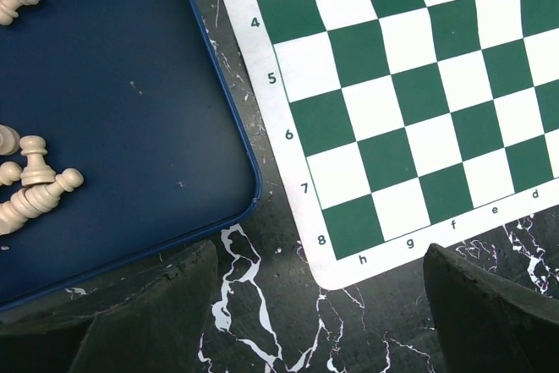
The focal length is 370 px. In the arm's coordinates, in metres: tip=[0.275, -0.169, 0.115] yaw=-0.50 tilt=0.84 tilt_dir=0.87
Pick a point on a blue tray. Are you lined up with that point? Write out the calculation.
Blue tray: at (98, 78)
Spot straight below the gripper: (288, 224)
Error right in the picture ≈ -0.112 m
Error up in the picture ≈ 0.089 m
Picture right, in the arm's axes = (cos(yaw), sin(yaw)) = (cos(-0.50), sin(-0.50)) = (0.878, -0.479)
Picture up, in the arm's axes = (-sin(yaw), cos(yaw)) = (0.479, 0.878)
Move = error right * picture right + error up * picture up = -0.112 * (0.878, -0.479) + 0.089 * (0.479, 0.878) = (-0.056, 0.132) m
Goal = tip + move = (0.275, -0.169) + (-0.056, 0.132) = (0.219, -0.037) m
Length of the move = sqrt((-0.056)^2 + 0.132^2) = 0.143 m
Lined up (within 0.02 m)? 0.143 >= 0.02, so no
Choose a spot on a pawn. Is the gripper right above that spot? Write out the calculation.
Pawn: at (39, 173)
Spot straight below the gripper: (288, 224)
Error right in the picture ≈ -0.140 m
Error up in the picture ≈ 0.032 m
Picture right, in the arm's axes = (cos(yaw), sin(yaw)) = (cos(-0.50), sin(-0.50)) = (0.878, -0.479)
Picture up, in the arm's axes = (-sin(yaw), cos(yaw)) = (0.479, 0.878)
Move = error right * picture right + error up * picture up = -0.140 * (0.878, -0.479) + 0.032 * (0.479, 0.878) = (-0.108, 0.095) m
Goal = tip + move = (0.275, -0.169) + (-0.108, 0.095) = (0.167, -0.074) m
Length of the move = sqrt((-0.108)^2 + 0.095^2) = 0.144 m
Lined up (within 0.02 m)? 0.144 >= 0.02, so no
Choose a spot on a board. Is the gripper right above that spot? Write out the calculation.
Board: at (459, 112)
Spot straight below the gripper: (288, 224)
Error right in the picture ≈ 0.125 m
Error up in the picture ≈ 0.080 m
Picture right, in the arm's axes = (cos(yaw), sin(yaw)) = (cos(-0.50), sin(-0.50)) = (0.878, -0.479)
Picture up, in the arm's axes = (-sin(yaw), cos(yaw)) = (0.479, 0.878)
Move = error right * picture right + error up * picture up = 0.125 * (0.878, -0.479) + 0.080 * (0.479, 0.878) = (0.148, 0.010) m
Goal = tip + move = (0.275, -0.169) + (0.148, 0.010) = (0.423, -0.159) m
Length of the move = sqrt(0.148^2 + 0.010^2) = 0.148 m
Lined up (within 0.02 m)? 0.148 >= 0.02, so no
